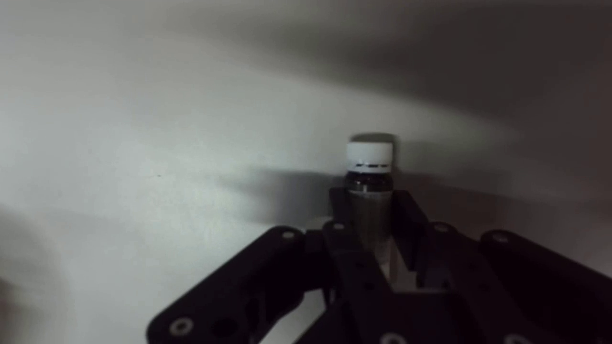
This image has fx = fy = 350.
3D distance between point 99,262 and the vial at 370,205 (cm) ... 14.5
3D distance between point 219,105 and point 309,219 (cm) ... 7.4
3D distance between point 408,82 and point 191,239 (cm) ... 13.7
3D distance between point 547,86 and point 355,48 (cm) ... 9.7
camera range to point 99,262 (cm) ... 18.6
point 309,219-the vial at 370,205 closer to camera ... vial at 370,205
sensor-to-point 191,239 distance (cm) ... 18.4
